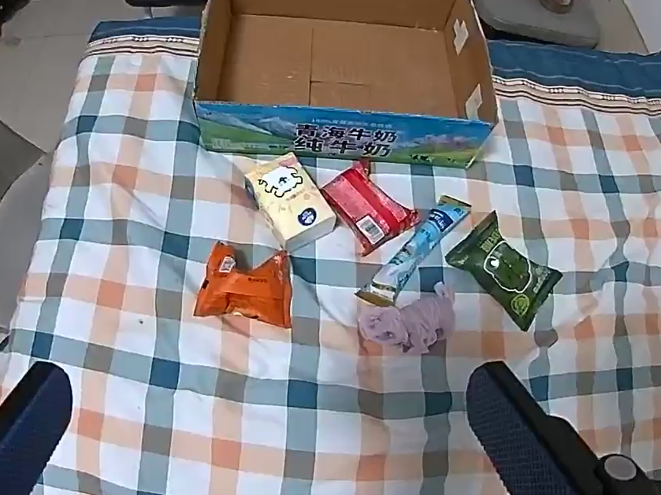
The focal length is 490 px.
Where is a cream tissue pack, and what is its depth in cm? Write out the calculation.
Position in the image: (291, 201)
Opposite edges: (267, 162), (314, 241)
Size in the image = √((314 - 267)² + (241 - 162)²) = 92 px
Real size ≈ 10.3 cm
Distance = focal length · real size / size in the image = 490 · 10.3 / 92 = 54.9 cm
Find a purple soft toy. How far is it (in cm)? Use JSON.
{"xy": [409, 324], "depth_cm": 45.9}
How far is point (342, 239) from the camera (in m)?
0.50
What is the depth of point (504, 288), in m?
0.47
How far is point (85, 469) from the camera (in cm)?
41.2
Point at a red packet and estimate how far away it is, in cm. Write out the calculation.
Position in the image: (369, 206)
Opposite edges: (346, 170), (391, 238)
Size in the image = √((391 - 346)² + (238 - 170)²) = 82 px
Real size ≈ 9.1 cm
Distance = focal length · real size / size in the image = 490 · 9.1 / 82 = 54.4 cm
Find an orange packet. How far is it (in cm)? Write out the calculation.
Position in the image: (245, 287)
Opposite edges: (203, 278), (291, 290)
Size in the image = √((291 - 203)² + (290 - 278)²) = 89 px
Real size ≈ 8.8 cm
Distance = focal length · real size / size in the image = 490 · 8.8 / 89 = 48.4 cm
